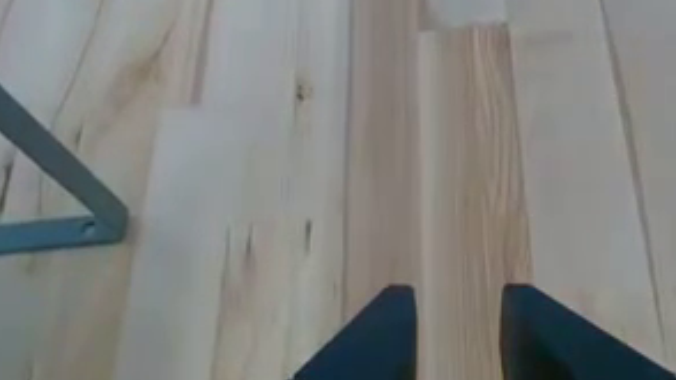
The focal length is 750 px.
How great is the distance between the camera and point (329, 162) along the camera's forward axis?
0.340 m

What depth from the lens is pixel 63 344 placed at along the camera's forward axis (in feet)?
1.082

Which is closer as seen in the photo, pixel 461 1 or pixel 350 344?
pixel 350 344

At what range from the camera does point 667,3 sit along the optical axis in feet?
1.099

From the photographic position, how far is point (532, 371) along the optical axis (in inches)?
3.43

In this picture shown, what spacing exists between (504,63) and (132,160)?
185 mm

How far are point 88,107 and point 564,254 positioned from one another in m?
0.254

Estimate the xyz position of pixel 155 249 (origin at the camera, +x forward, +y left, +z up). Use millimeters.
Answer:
(342, 81, -27)

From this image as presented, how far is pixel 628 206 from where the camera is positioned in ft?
0.955

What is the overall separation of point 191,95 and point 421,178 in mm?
132

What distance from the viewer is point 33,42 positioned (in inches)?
17.14

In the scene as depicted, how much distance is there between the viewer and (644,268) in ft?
0.909

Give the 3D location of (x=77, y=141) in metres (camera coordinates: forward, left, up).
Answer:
(0.387, 0.131, 0.024)

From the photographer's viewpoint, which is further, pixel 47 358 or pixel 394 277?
pixel 47 358

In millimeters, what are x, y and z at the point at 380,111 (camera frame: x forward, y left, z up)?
(347, -20, 36)

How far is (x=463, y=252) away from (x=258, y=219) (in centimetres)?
9.3

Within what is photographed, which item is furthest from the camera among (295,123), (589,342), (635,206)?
(295,123)

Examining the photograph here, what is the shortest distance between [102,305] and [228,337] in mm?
64

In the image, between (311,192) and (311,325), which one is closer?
(311,325)

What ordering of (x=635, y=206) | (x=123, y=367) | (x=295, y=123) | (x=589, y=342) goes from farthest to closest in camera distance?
(x=295, y=123)
(x=123, y=367)
(x=635, y=206)
(x=589, y=342)

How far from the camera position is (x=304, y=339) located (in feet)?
0.986

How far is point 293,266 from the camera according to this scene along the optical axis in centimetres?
31.9

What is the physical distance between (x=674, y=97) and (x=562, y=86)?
1.89 inches
